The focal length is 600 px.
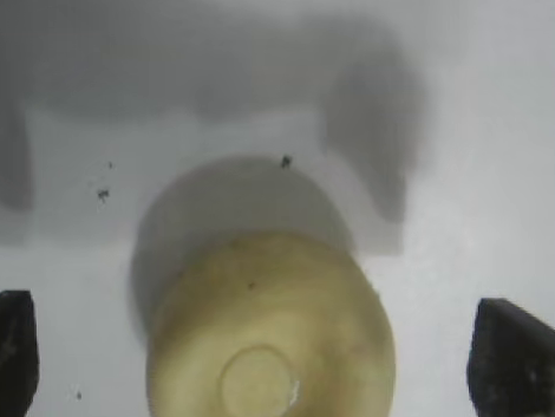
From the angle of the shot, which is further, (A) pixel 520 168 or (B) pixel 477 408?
(A) pixel 520 168

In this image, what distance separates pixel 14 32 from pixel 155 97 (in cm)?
3.5

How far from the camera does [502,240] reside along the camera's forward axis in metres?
0.16

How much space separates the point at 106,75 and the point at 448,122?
85mm

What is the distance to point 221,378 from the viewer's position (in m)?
0.13

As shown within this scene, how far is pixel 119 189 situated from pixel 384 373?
0.08 meters

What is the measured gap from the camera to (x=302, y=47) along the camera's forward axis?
0.15 metres

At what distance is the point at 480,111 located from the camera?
0.501ft

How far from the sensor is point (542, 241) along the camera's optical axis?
163 millimetres

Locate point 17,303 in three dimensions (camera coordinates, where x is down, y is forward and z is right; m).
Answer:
(0.017, 0.110, -0.047)

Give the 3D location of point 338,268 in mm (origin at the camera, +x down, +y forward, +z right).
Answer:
(13, 133, 13)

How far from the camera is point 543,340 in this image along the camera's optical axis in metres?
0.10

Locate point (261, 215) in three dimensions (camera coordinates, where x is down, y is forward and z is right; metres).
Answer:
(0.002, 0.152, -0.004)

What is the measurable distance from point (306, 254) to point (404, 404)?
6.7 cm

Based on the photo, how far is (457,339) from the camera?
16.8 centimetres

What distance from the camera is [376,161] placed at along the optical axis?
0.15 meters

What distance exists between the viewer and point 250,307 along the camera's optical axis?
0.12 meters

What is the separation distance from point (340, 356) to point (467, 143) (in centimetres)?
6.4

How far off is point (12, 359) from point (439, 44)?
117 millimetres
